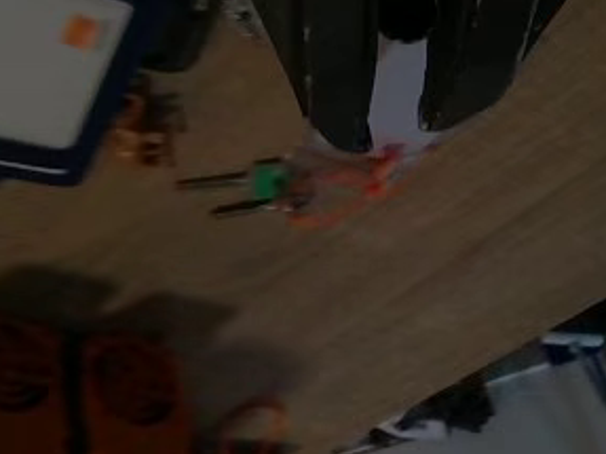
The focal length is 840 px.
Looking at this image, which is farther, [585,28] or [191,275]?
[191,275]

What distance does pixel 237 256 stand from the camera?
0.430 metres

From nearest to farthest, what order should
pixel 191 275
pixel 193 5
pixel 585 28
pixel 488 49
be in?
1. pixel 488 49
2. pixel 193 5
3. pixel 585 28
4. pixel 191 275

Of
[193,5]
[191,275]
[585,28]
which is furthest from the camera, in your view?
[191,275]

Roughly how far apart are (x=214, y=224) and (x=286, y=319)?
118 millimetres

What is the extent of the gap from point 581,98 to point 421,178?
0.083 metres

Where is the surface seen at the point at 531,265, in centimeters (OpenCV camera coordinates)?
(13.7, 2.3, 50.1)

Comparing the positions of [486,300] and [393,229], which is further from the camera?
[486,300]

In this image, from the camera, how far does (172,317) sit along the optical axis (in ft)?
1.543

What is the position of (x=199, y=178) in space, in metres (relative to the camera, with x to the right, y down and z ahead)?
(-0.046, -0.021, 0.370)

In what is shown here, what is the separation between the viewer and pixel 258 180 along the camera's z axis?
38.0 cm

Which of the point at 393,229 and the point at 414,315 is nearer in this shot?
the point at 393,229

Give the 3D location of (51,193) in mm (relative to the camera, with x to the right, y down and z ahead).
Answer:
(-107, -14, 357)

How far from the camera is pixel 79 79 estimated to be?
0.285 m

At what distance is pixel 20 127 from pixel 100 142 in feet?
0.096

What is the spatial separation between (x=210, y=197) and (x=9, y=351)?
0.135 metres

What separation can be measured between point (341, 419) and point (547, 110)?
34.8cm

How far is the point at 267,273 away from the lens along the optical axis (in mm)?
451

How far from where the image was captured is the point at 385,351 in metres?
0.566

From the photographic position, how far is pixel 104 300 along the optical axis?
439 mm

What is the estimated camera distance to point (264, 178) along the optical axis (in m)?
0.379

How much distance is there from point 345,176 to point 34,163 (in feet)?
0.466

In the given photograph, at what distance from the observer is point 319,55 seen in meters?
0.086
